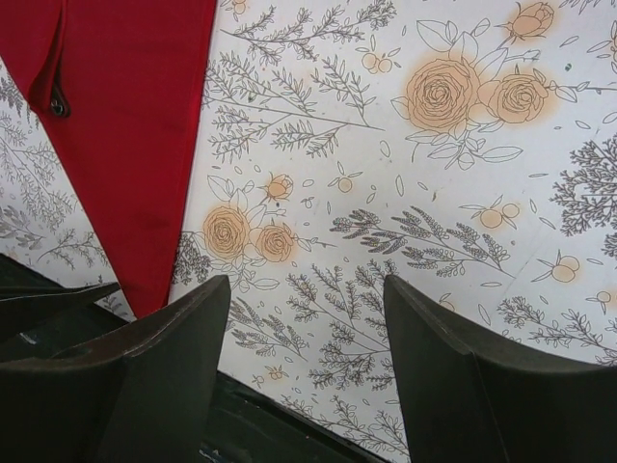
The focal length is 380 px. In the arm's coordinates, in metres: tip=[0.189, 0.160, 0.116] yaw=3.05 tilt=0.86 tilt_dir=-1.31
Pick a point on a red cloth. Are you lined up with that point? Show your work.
Red cloth: pixel (127, 60)
Going straight down, the gripper lands at: (367, 253)
Offset right in the picture ≈ -0.192 m
Offset up in the picture ≈ 0.145 m
Picture right, in the arm's axes = (cos(yaw), sin(yaw)) = (cos(3.05), sin(3.05)) = (-0.996, 0.091)
Picture up, in the arm's axes = (-sin(yaw), cos(yaw)) = (-0.091, -0.996)
Move = offset right · picture right + offset up · picture up = -0.192 · (-0.996, 0.091) + 0.145 · (-0.091, -0.996) = (0.178, -0.162) m
Goal = tip + move = (0.189, 0.160) + (0.178, -0.162) = (0.367, -0.002) m
Length of the move = √(0.178² + (-0.162)²) = 0.241 m
Lined up (within 0.02 m)? 0.241 ≥ 0.02, so no
